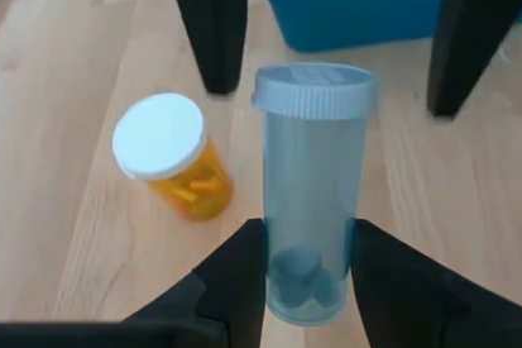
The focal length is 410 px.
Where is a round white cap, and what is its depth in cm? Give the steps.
Position in the image: (158, 137)
Edges: (114, 151), (204, 121)
Span in pixels = √((204 - 114)² + (151 - 121)²) = 95 px
True span ≈ 4.5 cm
Depth = focal length × true span / span in pixels = 410 × 4.5 / 95 = 19.4 cm
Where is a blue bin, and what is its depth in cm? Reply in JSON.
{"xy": [363, 4], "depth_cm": 24.5}
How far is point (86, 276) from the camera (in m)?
0.233
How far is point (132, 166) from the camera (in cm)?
18.6
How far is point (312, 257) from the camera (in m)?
0.100
